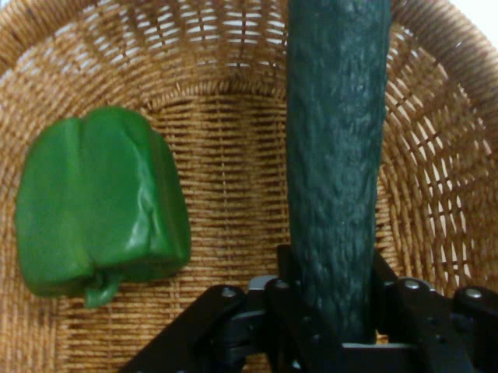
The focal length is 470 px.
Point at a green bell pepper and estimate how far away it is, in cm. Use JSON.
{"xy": [96, 210], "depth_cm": 18.9}
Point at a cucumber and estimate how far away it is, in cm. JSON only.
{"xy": [337, 155], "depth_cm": 14.1}
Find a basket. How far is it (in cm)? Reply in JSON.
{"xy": [226, 140], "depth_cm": 25.6}
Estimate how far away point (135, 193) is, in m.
0.190
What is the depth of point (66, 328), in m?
0.240
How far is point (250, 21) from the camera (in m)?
0.243
